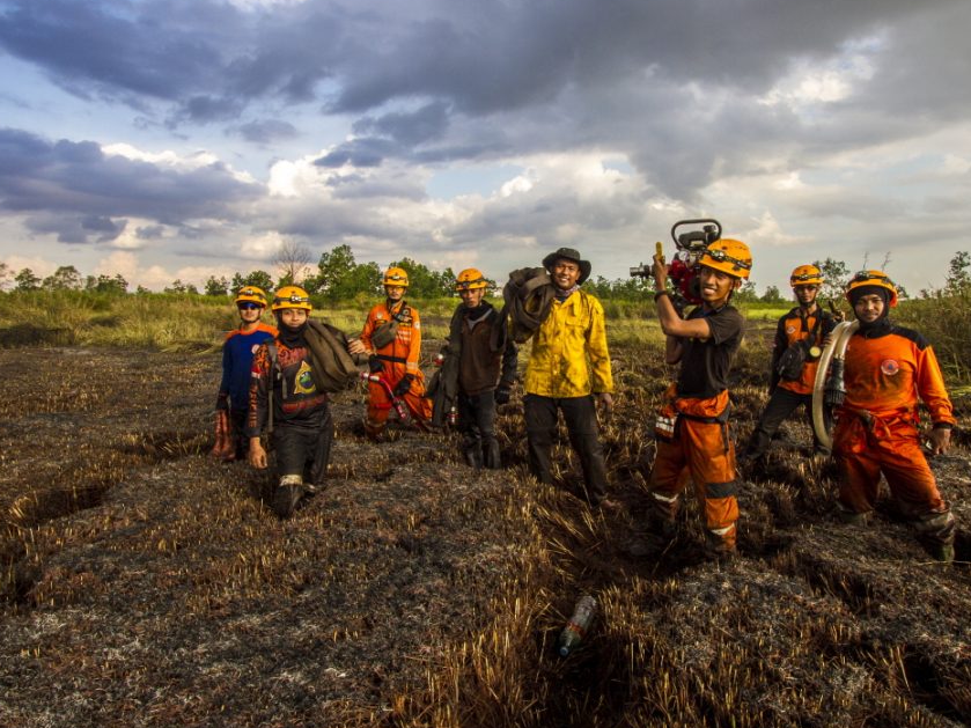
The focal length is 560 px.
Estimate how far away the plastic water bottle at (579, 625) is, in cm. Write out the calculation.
Edge pixels: (593, 596), (561, 656)
Actual size ≈ 36.0 cm
Apparent size = √((593 − 561)² + (656 − 596)²) = 68 px
Depth = focal length × actual size ÷ apparent size = 560 × 36.0 ÷ 68 = 296.5 cm
